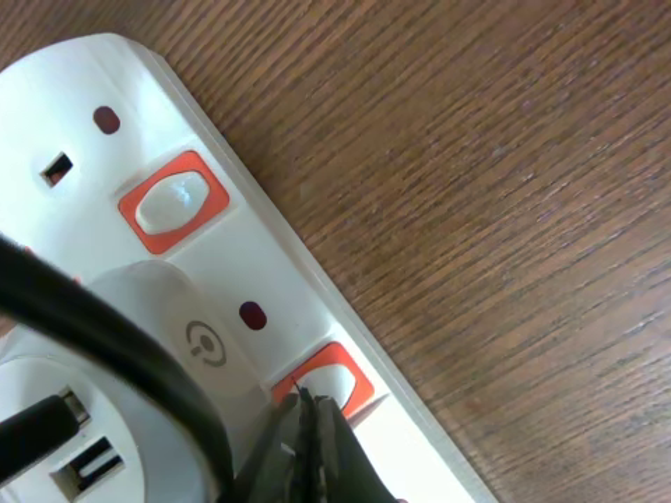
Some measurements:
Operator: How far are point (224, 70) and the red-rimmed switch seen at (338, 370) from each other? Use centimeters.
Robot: 8.2
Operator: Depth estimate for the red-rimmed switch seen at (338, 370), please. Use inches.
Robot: 4.0
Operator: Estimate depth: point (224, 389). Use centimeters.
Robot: 7.8
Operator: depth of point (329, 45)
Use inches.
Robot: 4.4
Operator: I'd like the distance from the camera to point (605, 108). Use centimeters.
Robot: 10.4
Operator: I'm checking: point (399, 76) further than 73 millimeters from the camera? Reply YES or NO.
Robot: YES
